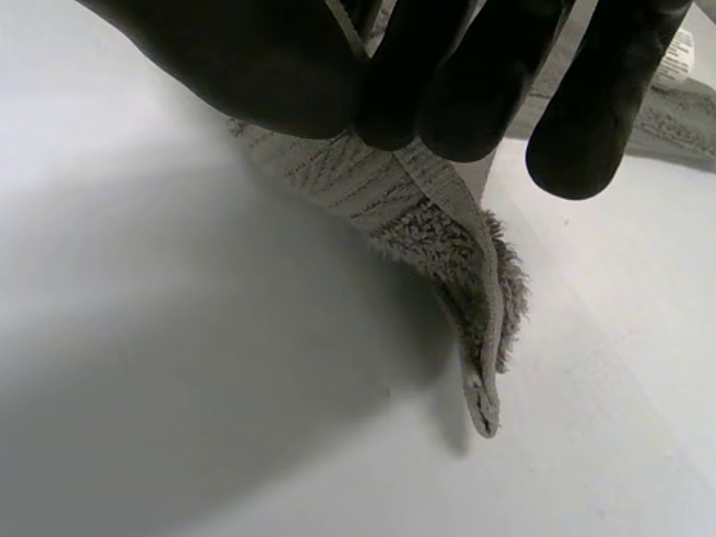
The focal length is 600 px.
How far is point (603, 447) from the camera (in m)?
0.183
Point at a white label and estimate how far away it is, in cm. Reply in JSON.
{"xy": [674, 72], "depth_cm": 34.5}
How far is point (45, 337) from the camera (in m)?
0.124
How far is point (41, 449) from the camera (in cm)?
11.3
